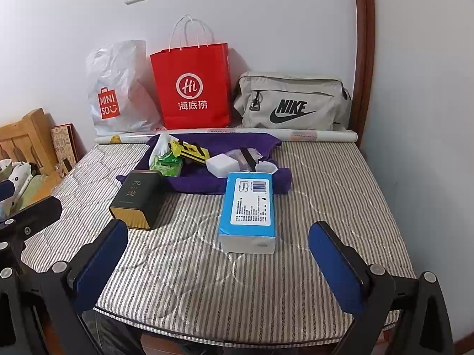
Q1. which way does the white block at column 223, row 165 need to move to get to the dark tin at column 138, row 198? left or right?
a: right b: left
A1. b

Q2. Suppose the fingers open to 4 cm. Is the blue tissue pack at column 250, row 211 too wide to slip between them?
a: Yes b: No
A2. a

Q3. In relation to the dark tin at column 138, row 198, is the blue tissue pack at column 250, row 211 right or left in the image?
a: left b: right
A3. b

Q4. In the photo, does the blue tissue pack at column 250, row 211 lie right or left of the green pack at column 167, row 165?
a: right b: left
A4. a

